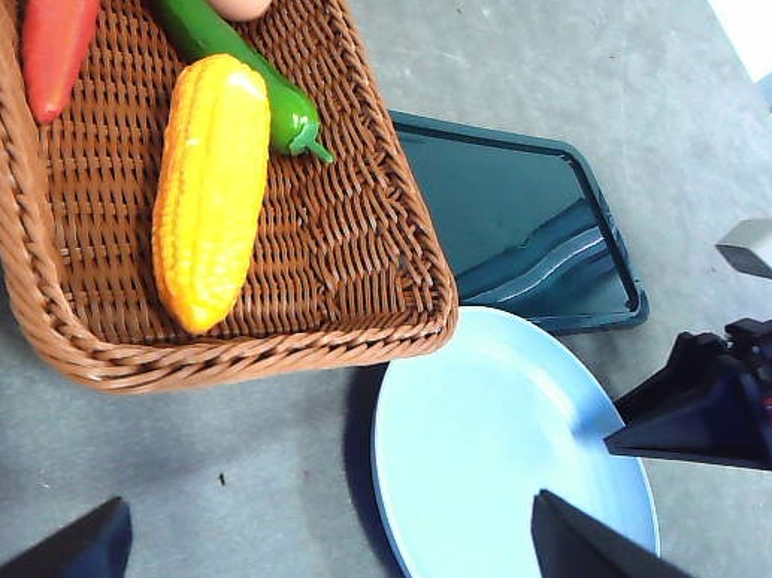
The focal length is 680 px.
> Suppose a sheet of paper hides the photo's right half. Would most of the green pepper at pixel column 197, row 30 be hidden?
no
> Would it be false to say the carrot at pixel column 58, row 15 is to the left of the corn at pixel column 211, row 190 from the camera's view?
no
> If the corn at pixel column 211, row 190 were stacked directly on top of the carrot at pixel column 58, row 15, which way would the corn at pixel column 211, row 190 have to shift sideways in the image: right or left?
left
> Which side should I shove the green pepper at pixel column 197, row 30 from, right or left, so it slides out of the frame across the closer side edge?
right
